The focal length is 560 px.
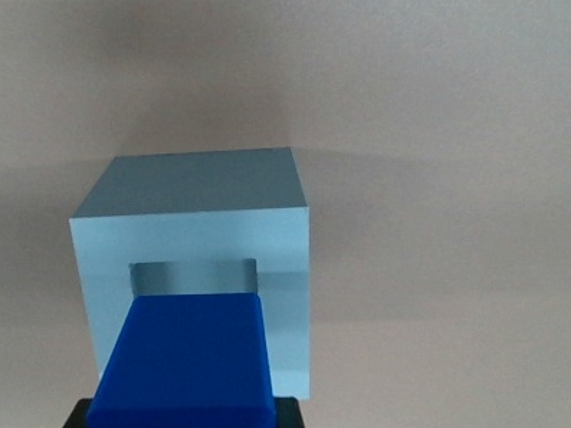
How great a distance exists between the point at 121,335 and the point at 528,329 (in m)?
0.25

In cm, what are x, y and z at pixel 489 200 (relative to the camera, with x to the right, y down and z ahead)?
(10.4, -0.7, 29.7)

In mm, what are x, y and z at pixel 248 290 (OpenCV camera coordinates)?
(-16, 31, 226)

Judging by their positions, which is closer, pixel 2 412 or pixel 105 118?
pixel 105 118

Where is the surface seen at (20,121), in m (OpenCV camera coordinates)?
(-0.131, -0.046, 0.262)

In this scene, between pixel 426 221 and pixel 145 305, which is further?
pixel 426 221

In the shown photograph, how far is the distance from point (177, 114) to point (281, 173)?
2.51 inches

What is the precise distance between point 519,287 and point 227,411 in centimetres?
23.5

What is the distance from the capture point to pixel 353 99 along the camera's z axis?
27.1cm

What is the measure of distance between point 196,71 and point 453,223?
15.4 cm

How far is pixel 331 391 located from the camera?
0.34m

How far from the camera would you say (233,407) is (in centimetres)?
13.3

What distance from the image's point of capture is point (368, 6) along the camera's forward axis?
256mm

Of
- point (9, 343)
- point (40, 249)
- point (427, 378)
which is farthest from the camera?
point (427, 378)

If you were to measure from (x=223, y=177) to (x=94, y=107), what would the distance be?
79mm

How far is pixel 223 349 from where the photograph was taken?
159mm

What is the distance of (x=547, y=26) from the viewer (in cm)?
26.6

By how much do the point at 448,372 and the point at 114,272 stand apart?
21.8 cm

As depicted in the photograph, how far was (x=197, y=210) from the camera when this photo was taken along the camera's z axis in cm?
20.5

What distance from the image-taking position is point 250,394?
0.454 ft

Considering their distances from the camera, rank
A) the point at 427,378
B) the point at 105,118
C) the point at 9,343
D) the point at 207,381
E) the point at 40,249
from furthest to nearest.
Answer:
the point at 427,378 → the point at 9,343 → the point at 40,249 → the point at 105,118 → the point at 207,381

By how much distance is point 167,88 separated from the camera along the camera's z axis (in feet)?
0.86
